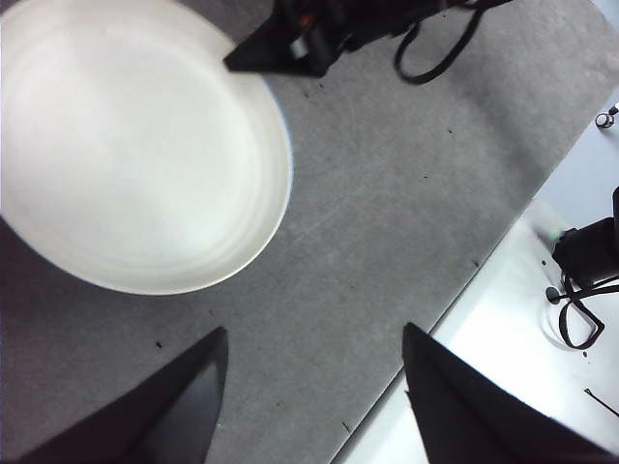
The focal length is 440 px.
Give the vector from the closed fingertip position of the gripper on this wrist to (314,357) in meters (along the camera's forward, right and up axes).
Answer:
(0.238, -0.003, -0.073)

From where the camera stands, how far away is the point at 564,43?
2.282ft

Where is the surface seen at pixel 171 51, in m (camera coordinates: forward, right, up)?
(0.316, -0.104, 0.130)

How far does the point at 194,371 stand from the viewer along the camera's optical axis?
9.5 centimetres

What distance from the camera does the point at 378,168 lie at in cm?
45.8

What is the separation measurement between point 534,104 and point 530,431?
0.631 metres

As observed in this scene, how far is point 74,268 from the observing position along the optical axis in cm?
26.4

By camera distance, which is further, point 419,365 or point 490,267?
point 490,267

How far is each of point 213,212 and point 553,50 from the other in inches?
24.27

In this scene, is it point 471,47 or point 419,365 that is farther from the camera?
point 471,47

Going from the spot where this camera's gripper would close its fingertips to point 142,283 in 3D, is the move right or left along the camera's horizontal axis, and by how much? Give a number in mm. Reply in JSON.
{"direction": "left", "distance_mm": 115}

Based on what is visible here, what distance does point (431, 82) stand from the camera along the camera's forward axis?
53.7 centimetres

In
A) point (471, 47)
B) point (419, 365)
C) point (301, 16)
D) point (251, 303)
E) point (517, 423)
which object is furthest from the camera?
point (471, 47)

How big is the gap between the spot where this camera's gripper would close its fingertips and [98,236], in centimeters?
22.2

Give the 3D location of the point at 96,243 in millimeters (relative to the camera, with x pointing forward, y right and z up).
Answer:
(289, -145, -7)

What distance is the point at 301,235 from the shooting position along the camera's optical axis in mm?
394

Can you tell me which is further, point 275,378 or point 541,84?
point 541,84

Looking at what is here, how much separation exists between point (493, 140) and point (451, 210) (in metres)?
0.134

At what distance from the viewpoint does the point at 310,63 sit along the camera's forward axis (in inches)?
12.50

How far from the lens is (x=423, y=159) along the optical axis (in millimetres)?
488

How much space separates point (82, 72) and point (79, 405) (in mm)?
217

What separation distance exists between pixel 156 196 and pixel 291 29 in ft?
0.494

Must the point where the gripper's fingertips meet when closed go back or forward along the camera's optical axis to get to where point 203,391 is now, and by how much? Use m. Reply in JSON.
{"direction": "back", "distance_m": 0.023}

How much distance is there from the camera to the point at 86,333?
0.987 ft

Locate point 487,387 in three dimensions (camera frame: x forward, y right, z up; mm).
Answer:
(86, 33, -30)

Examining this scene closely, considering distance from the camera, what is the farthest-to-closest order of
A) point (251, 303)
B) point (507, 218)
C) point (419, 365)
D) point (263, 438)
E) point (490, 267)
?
point (507, 218) > point (490, 267) > point (251, 303) > point (263, 438) > point (419, 365)

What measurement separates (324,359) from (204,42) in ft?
0.862
